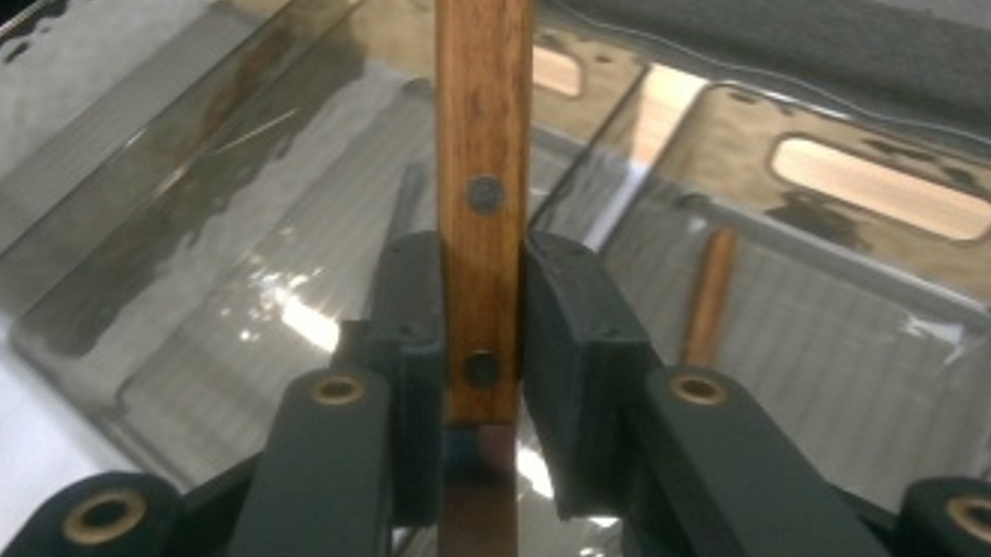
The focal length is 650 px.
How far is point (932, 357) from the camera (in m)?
0.276
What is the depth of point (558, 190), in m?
0.259
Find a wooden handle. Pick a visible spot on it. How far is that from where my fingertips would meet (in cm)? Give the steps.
Where the fingertips would meet: at (475, 277), depth ≈ 11.2 cm
Wooden handle: at (483, 136), depth ≈ 8.3 cm
Ahead = object depth − fingertip depth = 8.3 − 11.2 = -2.9 cm
Right of the fingertips ≈ -0.1 cm
Down from the fingertips ≈ -2.0 cm
Straight-line distance = √(ahead² + right² + down²) = √((-2.9)² + (-0.1)² + (-2.0)²) = 3.5 cm
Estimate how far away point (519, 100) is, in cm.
8.2
